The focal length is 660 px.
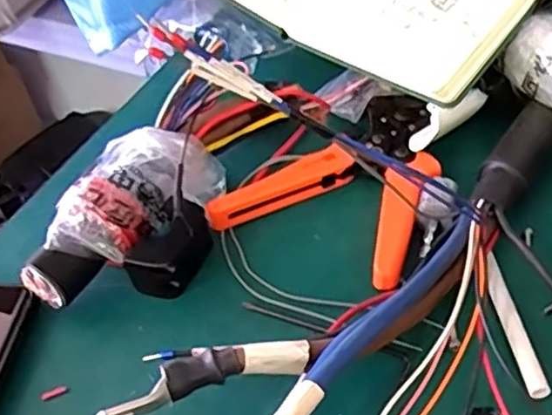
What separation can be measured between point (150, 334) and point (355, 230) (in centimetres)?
14.6

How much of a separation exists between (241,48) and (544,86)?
236mm

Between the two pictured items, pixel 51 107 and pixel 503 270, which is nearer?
pixel 503 270

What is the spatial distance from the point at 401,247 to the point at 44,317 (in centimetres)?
21.4

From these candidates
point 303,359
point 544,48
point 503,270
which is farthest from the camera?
point 544,48

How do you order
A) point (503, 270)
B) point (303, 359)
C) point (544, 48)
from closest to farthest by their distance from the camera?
1. point (303, 359)
2. point (503, 270)
3. point (544, 48)

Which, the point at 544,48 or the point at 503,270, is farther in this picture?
the point at 544,48

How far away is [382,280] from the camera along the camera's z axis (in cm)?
37.9

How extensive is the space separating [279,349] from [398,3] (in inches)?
10.36

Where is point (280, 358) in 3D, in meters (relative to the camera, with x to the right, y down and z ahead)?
(0.003, 0.073, 0.311)

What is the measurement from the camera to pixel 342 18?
476 mm

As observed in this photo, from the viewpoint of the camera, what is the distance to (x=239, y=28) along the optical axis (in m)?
0.557

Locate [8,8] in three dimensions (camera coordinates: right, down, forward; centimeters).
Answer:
(-31.0, -22.7, 83.7)

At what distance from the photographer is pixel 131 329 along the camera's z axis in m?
0.381

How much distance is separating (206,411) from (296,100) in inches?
9.01

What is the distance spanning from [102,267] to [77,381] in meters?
0.071

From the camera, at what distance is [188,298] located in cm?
39.8

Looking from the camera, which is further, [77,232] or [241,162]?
[241,162]

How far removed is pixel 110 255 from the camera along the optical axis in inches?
15.57

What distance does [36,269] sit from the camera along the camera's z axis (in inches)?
14.63

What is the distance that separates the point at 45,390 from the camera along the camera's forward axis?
1.181 ft

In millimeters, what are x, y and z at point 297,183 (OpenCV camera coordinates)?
(15, -14, 440)

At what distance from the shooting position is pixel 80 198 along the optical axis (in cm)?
39.5
